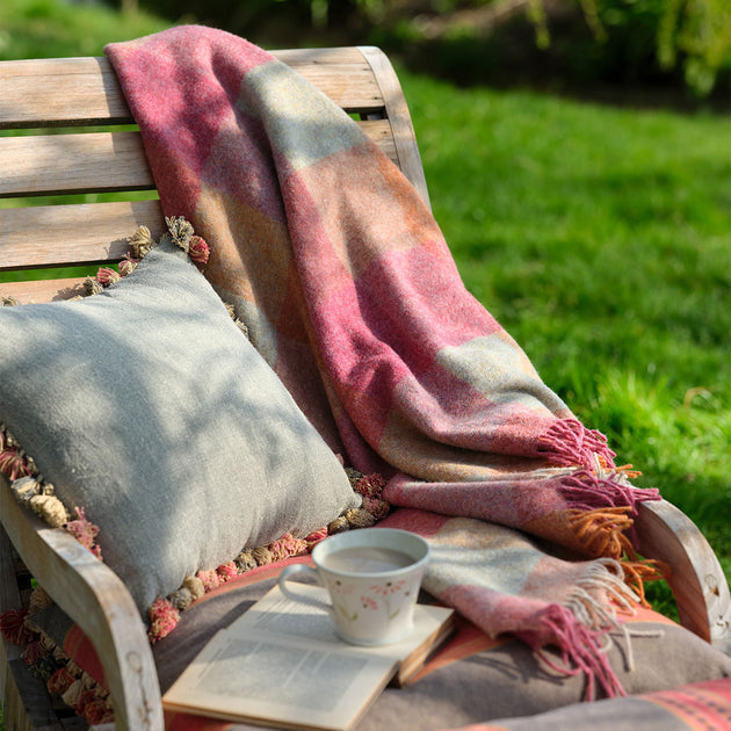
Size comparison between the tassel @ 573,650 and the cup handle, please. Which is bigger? Larger one: the tassel.
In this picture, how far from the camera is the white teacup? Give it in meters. The depth is 1.14 m.
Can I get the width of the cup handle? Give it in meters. About 0.03 m across.
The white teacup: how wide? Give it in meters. It measures about 0.11 m.
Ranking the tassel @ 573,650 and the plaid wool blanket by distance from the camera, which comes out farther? The plaid wool blanket, I'd say.
